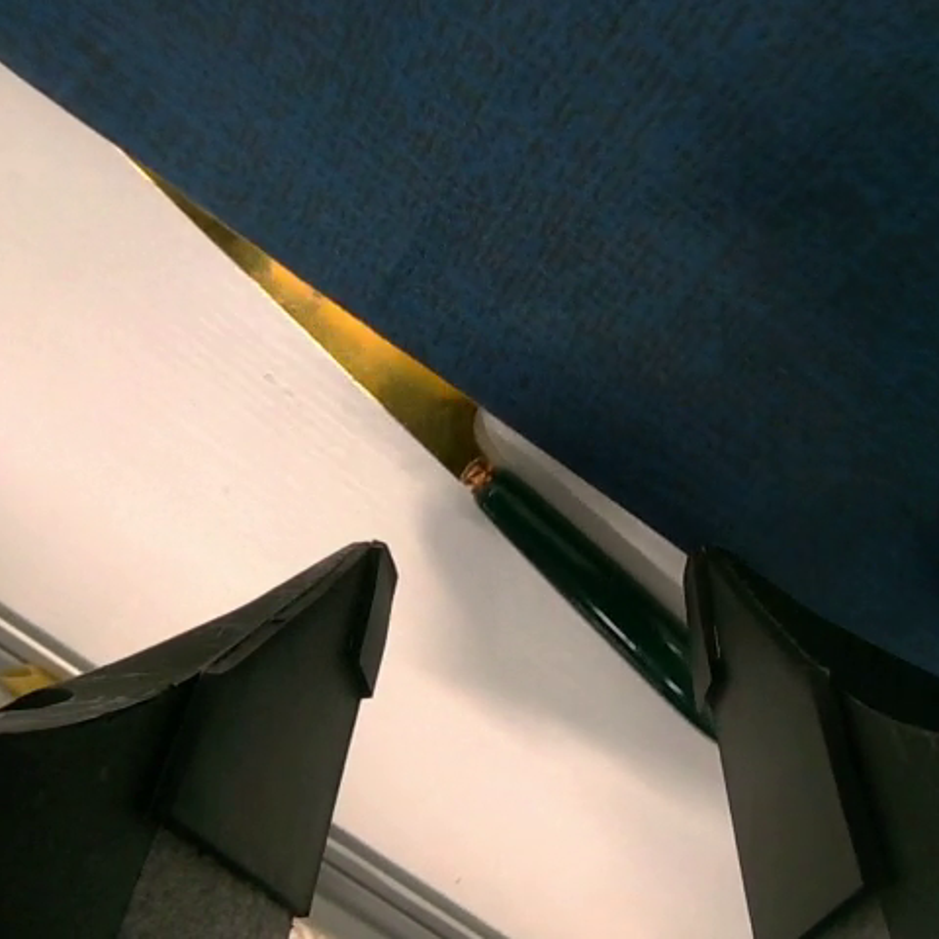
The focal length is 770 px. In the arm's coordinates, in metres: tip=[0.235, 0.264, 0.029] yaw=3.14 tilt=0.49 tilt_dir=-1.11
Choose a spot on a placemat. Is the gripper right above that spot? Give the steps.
Placemat: at (744, 235)
Going straight down, the gripper lands at: (547, 537)
Gap right in the picture ~ 0.033 m
Gap up in the picture ~ 0.061 m
Picture right, in the arm's axes = (cos(yaw), sin(yaw)) = (cos(3.14), sin(3.14)) = (-1.000, 0.002)
Picture up, in the arm's axes = (-sin(yaw), cos(yaw)) = (-0.002, -1.000)
Move = gap right * picture right + gap up * picture up = 0.033 * (-1.000, 0.002) + 0.061 * (-0.002, -1.000) = (-0.033, -0.061) m
Goal = tip + move = (0.235, 0.264) + (-0.033, -0.061) = (0.202, 0.203) m
Length of the move = sqrt((-0.033)**2 + (-0.061)**2) = 0.069 m
Lined up (within 0.02 m)? 0.069 >= 0.02, so no
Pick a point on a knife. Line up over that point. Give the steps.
Knife: at (392, 392)
Going straight down, the gripper lands at: (547, 537)
Gap right in the picture ~ -0.033 m
Gap up in the picture ~ 0.028 m
Picture right, in the arm's axes = (cos(yaw), sin(yaw)) = (cos(3.14), sin(3.14)) = (-1.000, 0.002)
Picture up, in the arm's axes = (-sin(yaw), cos(yaw)) = (-0.002, -1.000)
Move = gap right * picture right + gap up * picture up = -0.033 * (-1.000, 0.002) + 0.028 * (-0.002, -1.000) = (0.033, -0.028) m
Goal = tip + move = (0.235, 0.264) + (0.033, -0.028) = (0.268, 0.236) m
Length of the move = sqrt(0.033**2 + (-0.028)**2) = 0.043 m
Already lined up (within 0.02 m)? 0.043 >= 0.02, so no
